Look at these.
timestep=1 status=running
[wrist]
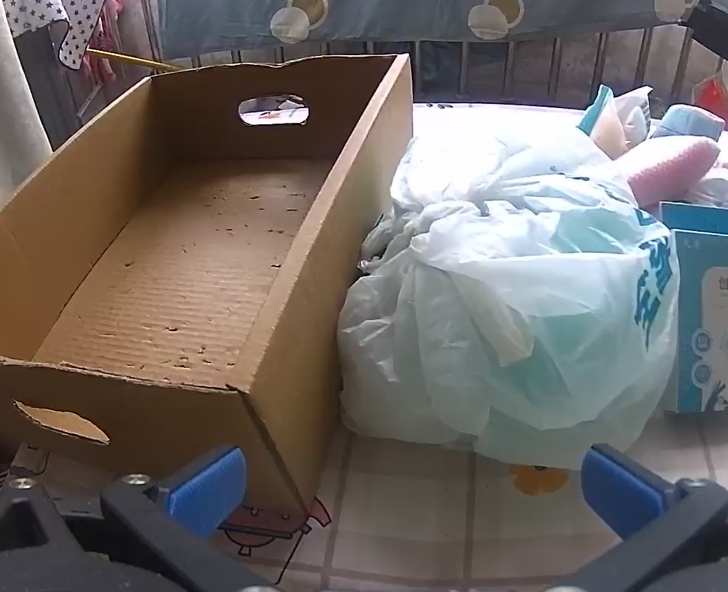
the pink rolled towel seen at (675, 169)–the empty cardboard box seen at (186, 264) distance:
15.4 inches
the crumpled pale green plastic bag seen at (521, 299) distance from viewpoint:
7.9 inches
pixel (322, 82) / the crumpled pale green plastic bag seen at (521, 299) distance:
14.1 inches
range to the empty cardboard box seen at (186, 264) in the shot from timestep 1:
17.1 inches
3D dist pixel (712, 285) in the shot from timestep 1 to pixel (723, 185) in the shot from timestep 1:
4.5 inches
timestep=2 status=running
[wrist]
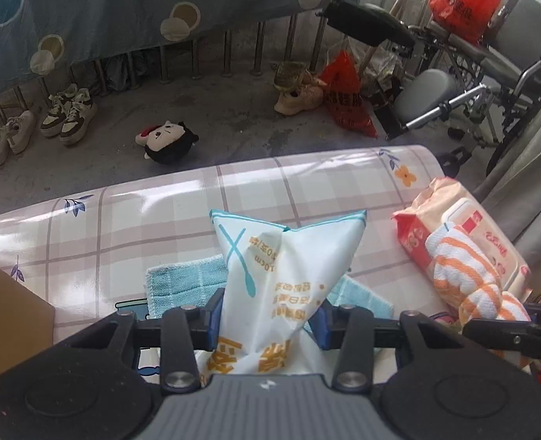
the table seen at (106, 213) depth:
11.5 inches
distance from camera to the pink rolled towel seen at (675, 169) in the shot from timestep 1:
12.1 inches
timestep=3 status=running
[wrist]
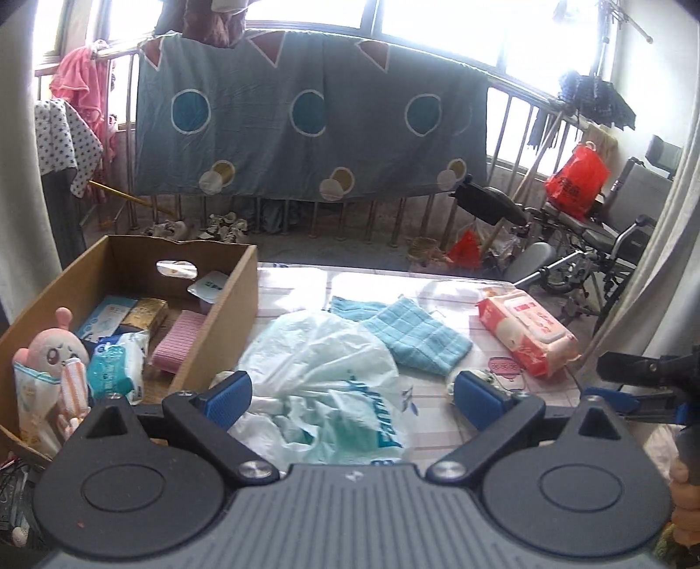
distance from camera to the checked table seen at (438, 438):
14.0 inches
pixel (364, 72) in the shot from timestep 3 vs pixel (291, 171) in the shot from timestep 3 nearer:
pixel (364, 72) in the shot from timestep 3
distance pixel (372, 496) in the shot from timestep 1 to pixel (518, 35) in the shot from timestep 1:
57.9 inches
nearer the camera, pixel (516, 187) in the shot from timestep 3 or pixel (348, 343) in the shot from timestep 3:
pixel (348, 343) in the shot from timestep 3
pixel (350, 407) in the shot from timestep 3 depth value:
9.2 inches
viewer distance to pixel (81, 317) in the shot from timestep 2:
9.0 inches
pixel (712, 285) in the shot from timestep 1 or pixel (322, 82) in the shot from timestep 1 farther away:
pixel (322, 82) in the shot from timestep 1
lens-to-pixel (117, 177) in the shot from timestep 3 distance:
52.9 inches
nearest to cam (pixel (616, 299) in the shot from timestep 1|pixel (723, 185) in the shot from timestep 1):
pixel (616, 299) in the shot from timestep 1
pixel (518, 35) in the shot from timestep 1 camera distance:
53.4 inches
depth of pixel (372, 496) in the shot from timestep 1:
10.6 inches
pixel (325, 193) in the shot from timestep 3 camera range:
58.8 inches
